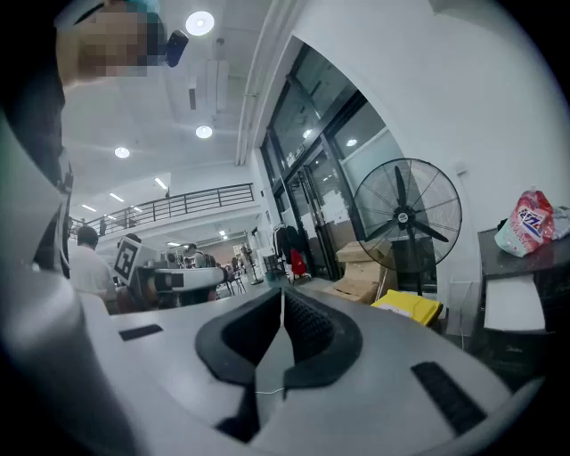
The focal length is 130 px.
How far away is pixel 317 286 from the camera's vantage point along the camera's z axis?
7.887 feet

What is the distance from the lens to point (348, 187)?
1805mm

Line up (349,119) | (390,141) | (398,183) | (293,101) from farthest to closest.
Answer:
(293,101) → (349,119) → (390,141) → (398,183)

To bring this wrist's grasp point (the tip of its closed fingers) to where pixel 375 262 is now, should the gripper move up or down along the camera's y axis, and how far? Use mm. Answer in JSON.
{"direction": "down", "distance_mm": 326}

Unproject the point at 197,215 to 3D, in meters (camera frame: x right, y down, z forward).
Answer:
(-2.584, -0.242, 3.593)

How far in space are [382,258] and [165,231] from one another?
194.53 inches

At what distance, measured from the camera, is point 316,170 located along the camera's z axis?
2.366 m

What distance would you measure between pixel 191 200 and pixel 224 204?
3.520 ft

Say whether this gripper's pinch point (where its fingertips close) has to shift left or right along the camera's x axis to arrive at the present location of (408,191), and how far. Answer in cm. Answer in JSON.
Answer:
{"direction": "right", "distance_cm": 83.3}

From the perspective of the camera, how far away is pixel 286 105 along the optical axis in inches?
104.37

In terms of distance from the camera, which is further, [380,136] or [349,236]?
[349,236]

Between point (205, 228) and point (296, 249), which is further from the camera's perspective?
point (205, 228)

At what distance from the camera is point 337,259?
2.303m

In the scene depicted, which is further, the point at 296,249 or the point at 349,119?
the point at 296,249

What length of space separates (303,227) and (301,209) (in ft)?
1.351

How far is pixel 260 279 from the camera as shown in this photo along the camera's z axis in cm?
383.0

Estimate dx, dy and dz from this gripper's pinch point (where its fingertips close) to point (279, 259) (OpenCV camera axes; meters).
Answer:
(-0.123, 0.854, 3.260)

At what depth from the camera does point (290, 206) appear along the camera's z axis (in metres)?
3.172

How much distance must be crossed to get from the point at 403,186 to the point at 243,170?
4750 millimetres

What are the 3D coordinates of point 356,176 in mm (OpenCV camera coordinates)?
(1011, -662, 1693)

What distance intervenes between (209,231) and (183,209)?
3.647 ft

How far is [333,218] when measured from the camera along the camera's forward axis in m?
2.228

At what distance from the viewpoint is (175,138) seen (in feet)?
9.141

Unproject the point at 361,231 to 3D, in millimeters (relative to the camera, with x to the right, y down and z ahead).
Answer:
(631, 58, 1018)

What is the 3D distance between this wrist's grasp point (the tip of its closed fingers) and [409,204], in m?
1.051

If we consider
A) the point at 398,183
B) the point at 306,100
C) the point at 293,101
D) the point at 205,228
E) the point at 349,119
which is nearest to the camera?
the point at 398,183

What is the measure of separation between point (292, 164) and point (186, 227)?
3439 mm
